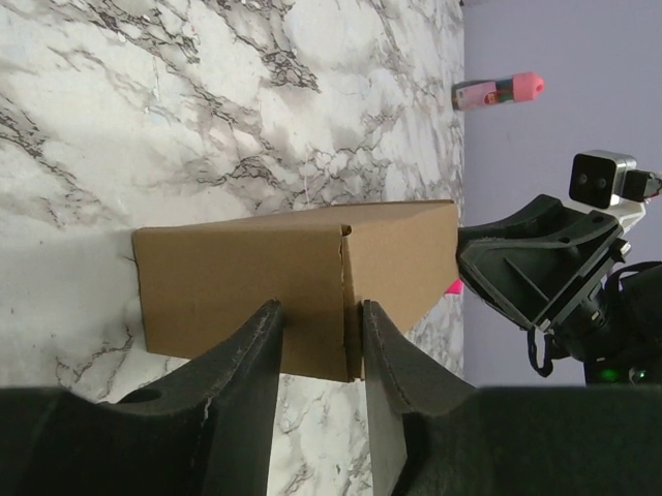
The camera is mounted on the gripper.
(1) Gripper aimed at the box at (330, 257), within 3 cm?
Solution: yes
